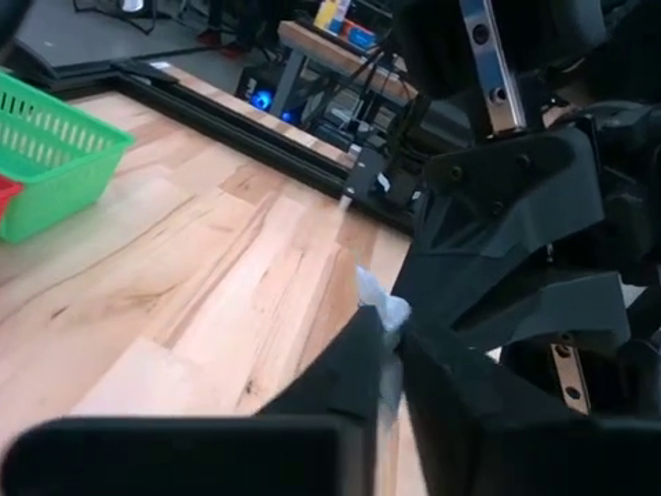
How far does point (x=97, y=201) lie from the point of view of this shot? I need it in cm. Approx. 36.0 cm
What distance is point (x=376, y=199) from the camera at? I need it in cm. Approx. 54.8 cm
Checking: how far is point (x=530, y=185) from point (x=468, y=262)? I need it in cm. Approx. 3.0 cm
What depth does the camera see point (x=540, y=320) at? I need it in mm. Approx. 137 mm
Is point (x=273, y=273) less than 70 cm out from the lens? Yes
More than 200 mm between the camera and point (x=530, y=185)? No
